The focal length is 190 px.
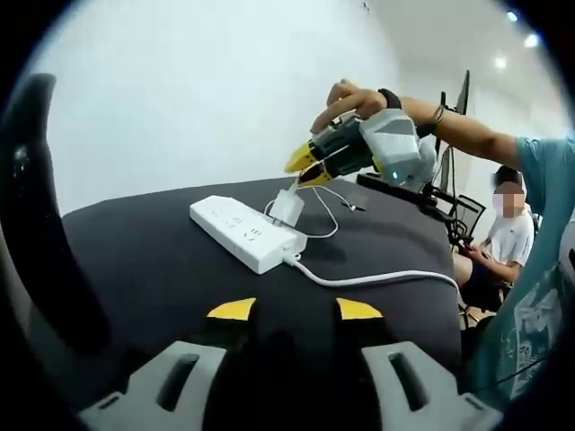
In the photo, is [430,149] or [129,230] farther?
[129,230]

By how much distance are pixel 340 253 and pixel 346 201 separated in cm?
33.1

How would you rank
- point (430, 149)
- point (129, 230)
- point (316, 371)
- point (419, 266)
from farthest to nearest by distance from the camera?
point (419, 266) > point (129, 230) > point (430, 149) > point (316, 371)

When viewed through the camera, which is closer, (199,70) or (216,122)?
(199,70)

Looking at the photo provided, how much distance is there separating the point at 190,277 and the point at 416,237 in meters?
0.495

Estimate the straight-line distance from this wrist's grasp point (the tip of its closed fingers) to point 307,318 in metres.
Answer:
0.078

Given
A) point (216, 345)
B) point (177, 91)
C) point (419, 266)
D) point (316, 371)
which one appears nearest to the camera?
point (216, 345)

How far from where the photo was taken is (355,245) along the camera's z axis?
0.338m

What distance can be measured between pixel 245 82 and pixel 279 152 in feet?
1.078

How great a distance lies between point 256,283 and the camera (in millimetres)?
215

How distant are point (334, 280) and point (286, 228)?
10.6 centimetres

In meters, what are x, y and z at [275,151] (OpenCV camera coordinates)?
(-0.065, -0.264, 0.741)

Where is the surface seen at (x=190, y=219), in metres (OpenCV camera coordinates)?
(-0.195, 0.006, 0.333)

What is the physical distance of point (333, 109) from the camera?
211mm

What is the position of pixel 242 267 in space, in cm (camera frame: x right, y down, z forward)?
(-6.5, 6.6, 23.8)

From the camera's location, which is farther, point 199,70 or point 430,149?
point 199,70

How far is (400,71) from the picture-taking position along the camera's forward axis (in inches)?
61.98

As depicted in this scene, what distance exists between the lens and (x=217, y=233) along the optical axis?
26.9 centimetres

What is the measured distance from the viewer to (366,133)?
0.608 ft

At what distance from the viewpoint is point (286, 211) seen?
10.97 inches

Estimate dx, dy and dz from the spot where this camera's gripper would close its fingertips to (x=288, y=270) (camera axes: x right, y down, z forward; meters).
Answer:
(-0.001, 0.022, 0.123)

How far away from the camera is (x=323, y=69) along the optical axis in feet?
2.382

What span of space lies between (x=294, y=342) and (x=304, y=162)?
226mm

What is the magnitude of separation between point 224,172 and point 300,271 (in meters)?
0.483

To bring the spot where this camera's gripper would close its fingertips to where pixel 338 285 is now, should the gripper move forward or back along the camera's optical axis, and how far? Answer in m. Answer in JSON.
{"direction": "forward", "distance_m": 0.091}

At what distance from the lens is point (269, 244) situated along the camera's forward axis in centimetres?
24.1

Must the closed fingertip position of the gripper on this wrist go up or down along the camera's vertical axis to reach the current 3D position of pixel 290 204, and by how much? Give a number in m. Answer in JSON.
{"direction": "up", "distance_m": 0.068}
